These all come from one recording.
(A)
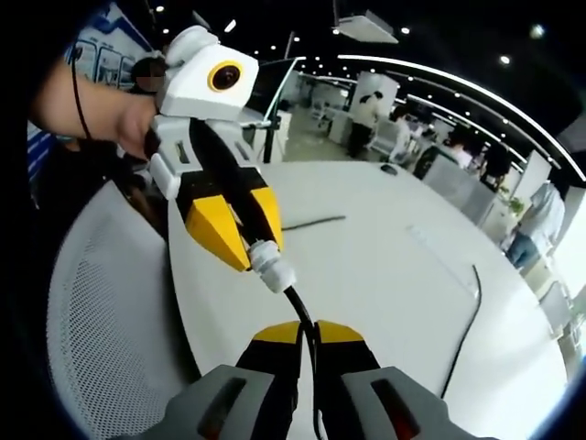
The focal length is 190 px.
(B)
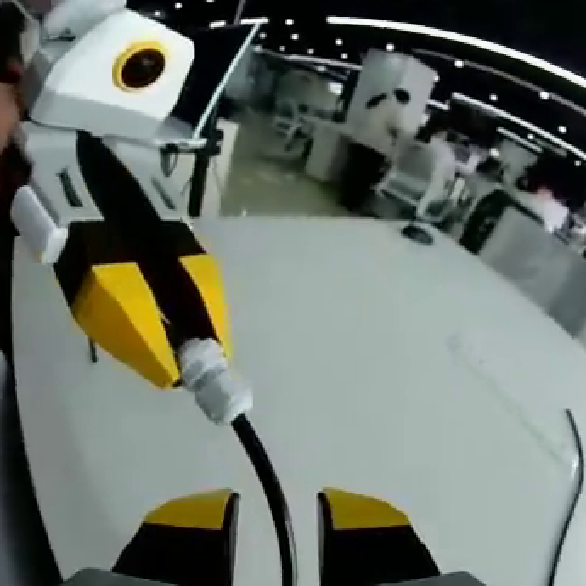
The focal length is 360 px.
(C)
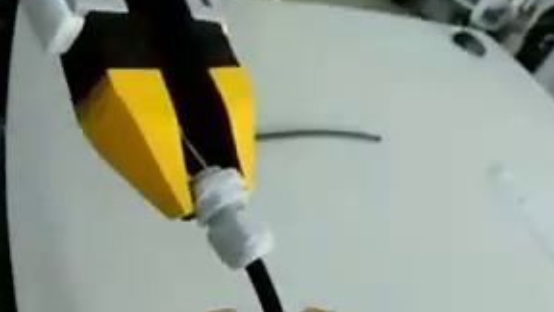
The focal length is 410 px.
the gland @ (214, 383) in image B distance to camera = 114 millimetres
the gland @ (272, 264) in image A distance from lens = 103 millimetres
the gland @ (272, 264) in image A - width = 16 millimetres
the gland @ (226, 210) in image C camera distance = 116 millimetres
